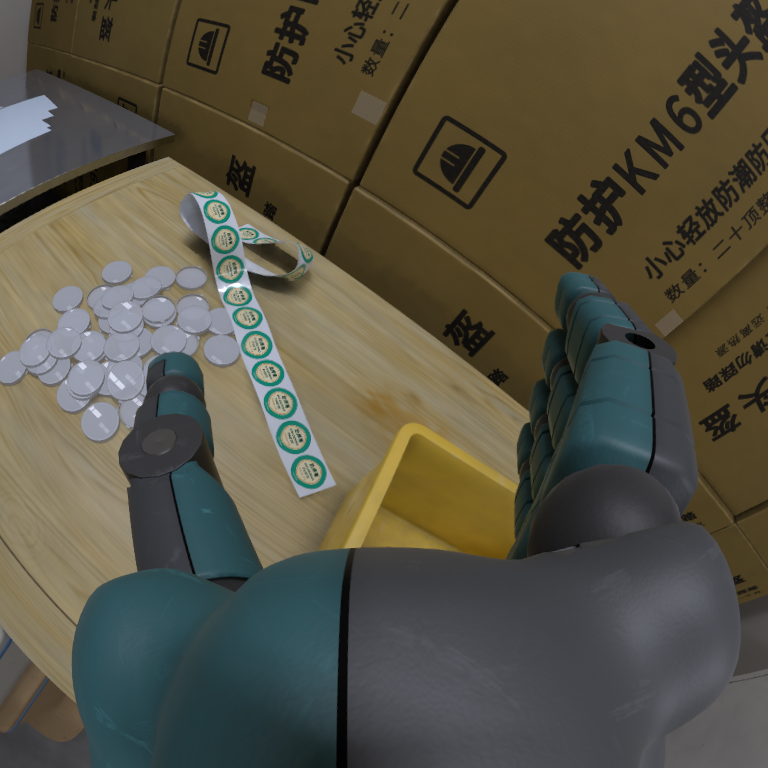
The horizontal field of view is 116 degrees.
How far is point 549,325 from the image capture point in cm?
69.7

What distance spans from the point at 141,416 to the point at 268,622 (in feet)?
0.411

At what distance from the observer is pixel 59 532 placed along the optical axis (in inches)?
11.50

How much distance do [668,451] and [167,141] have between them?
3.615 ft

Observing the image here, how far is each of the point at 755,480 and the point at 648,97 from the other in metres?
0.946

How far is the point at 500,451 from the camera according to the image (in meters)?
0.637

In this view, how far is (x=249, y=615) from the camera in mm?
28

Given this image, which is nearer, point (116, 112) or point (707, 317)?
point (707, 317)

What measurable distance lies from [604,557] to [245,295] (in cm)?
62.1

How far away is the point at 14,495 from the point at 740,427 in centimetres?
130.1

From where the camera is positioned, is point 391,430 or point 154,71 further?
point 154,71

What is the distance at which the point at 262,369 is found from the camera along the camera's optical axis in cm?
52.2

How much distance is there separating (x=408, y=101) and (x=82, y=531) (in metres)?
0.797

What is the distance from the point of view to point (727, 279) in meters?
0.452

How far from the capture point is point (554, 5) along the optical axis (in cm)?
32.3

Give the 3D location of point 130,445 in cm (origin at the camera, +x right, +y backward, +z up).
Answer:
(-8.4, -10.5, -2.0)

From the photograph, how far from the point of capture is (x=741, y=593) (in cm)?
84.7

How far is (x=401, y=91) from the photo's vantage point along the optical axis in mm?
544

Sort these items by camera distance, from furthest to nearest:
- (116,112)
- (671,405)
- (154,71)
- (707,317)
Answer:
(116,112), (154,71), (707,317), (671,405)

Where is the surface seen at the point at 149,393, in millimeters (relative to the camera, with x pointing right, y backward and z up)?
(-98, -137, -4)

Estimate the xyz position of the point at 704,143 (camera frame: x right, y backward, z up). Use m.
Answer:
(0.496, -0.350, 0.372)

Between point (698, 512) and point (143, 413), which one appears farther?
point (698, 512)

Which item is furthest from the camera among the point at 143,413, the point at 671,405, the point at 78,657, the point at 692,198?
the point at 692,198
